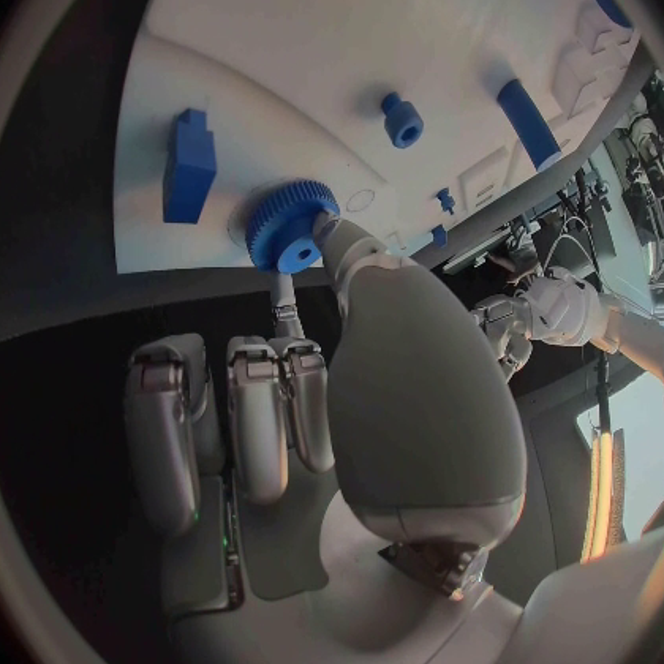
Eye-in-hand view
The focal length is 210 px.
Q: Quick sanity check: the small peg at column 402, row 119 more than 3.8 centimetres out from the camera? Reply YES or NO.
A: YES
Q: How far does the gear at column 290, row 226 lie from the point of view of this shot? I need it in cm.
A: ~12.0 centimetres
Q: Estimate depth: the point at column 438, row 144. I need it in cm.
A: ~9.7 centimetres
Q: What's the z-distance of the blue block at column 188, row 166 from the camera? I need it in cm.
A: ~4.4 centimetres
Q: Tell me the distance from the viewpoint to the point at column 470, row 198. I need it in cm.
A: ~19.5 centimetres
Q: Kindly provide the distance between the small peg at column 402, row 119 and the gear at column 290, row 226. I need it in cm.
A: ~8.1 centimetres
Q: Which of the point at column 519, row 226 or the point at column 282, row 203 is the shorter distance from the camera?
A: The point at column 282, row 203
